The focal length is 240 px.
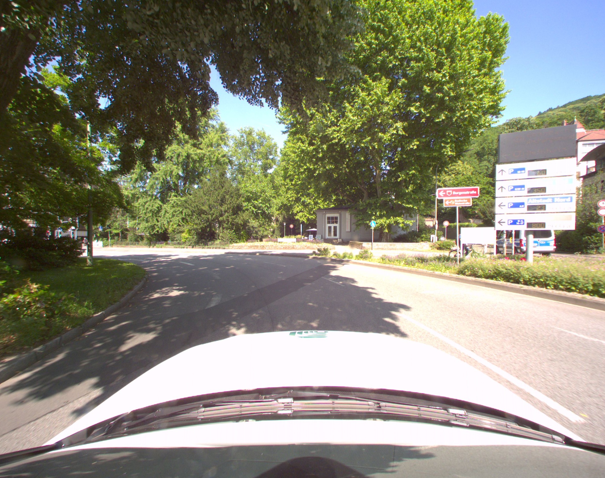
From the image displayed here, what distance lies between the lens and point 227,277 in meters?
9.85

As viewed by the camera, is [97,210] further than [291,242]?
No

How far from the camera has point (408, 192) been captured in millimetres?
26578

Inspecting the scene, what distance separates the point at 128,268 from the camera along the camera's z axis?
466 inches

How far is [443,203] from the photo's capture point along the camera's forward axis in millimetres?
9877

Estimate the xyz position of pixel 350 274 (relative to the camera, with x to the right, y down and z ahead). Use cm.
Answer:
(198, 146, 995)

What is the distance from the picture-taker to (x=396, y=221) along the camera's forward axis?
30305 millimetres

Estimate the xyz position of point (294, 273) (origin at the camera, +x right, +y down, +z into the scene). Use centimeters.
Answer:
(-36, 149, 1061)

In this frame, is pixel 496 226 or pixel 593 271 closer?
pixel 593 271

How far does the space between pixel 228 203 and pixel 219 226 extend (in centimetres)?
408

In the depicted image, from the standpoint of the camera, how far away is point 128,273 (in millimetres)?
10019

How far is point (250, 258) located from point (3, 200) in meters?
13.8

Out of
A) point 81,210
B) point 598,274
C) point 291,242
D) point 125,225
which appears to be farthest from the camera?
point 125,225

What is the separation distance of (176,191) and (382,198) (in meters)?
31.1

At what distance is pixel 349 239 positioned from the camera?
3719cm

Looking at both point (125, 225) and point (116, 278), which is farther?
point (125, 225)

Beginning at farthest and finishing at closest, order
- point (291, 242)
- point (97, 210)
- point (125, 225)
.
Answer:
point (125, 225)
point (291, 242)
point (97, 210)

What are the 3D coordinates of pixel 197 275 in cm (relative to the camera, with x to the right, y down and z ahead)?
(-458, 159, 1058)

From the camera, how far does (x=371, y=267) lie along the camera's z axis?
470 inches

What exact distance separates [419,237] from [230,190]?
2442 centimetres

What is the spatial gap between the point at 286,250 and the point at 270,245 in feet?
11.7

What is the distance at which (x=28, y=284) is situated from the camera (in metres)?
3.87

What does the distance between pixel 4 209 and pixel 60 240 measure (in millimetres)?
12432
